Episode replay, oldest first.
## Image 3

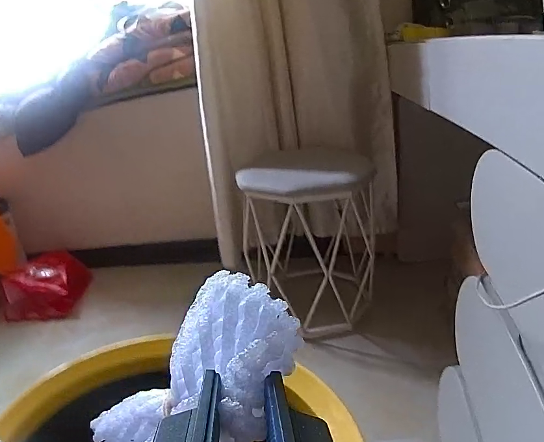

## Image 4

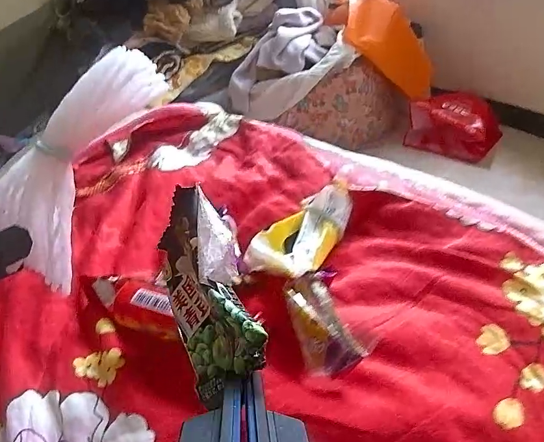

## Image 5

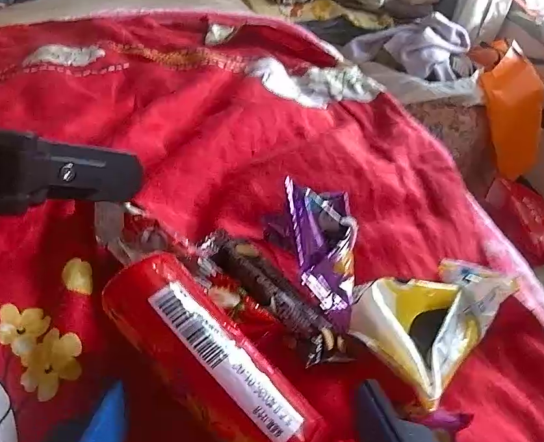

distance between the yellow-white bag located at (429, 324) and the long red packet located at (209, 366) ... 10.3cm
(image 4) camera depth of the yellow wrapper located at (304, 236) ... 27.5cm
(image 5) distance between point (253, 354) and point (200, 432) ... 3.2cm
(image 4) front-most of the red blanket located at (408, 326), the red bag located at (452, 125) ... The red blanket
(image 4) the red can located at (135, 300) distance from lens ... 22.8cm
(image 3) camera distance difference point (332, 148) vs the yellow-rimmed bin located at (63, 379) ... 85.3cm
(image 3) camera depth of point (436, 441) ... 68.7cm
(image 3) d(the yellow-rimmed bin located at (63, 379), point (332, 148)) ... 97.4cm
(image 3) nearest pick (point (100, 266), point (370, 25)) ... Point (370, 25)
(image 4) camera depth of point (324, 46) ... 135.5cm
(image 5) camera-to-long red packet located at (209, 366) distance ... 10.4cm
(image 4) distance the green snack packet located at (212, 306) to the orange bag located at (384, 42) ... 138.7cm
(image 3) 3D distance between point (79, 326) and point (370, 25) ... 130.3cm
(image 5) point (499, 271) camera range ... 21.5cm
